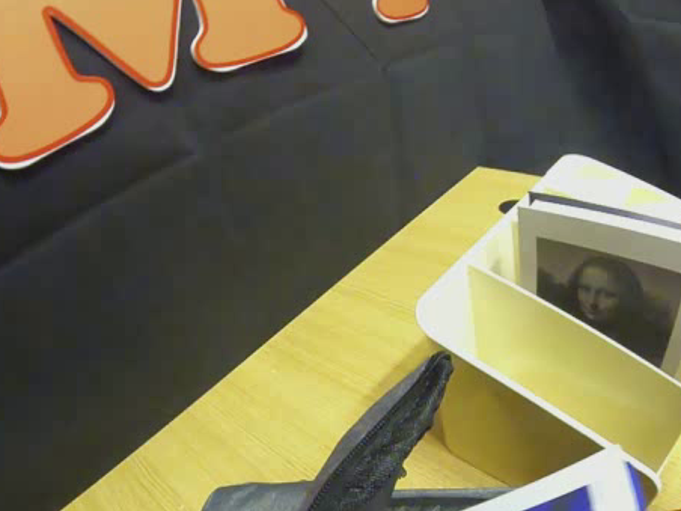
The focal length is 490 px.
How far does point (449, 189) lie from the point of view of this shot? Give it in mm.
874

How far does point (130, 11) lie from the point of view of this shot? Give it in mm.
364

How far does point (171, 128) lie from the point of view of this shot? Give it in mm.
443

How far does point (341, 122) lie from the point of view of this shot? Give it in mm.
615

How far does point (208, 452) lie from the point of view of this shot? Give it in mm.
497

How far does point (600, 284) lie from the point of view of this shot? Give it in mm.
362

